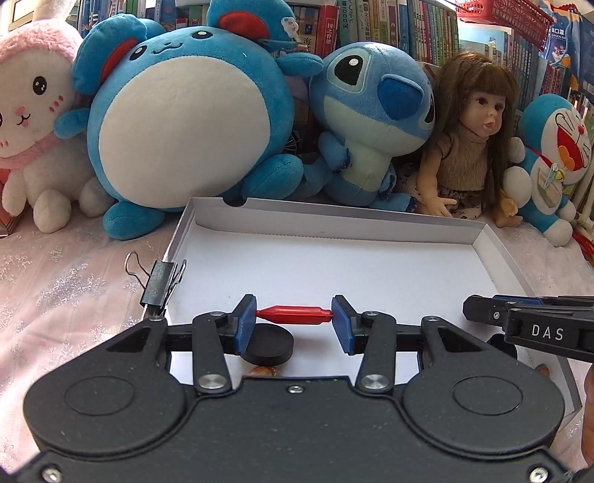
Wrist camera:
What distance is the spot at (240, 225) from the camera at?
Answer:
roughly 23.2 cm
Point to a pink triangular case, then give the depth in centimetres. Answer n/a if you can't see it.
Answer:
n/a
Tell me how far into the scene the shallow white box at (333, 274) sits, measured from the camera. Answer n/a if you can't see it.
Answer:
roughly 21.5 cm
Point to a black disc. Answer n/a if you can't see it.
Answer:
(268, 347)
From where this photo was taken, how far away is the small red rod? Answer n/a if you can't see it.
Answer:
roughly 14.9 cm
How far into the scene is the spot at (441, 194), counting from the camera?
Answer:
roughly 31.8 cm
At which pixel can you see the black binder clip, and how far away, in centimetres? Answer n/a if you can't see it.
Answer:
(159, 282), 14.5 cm
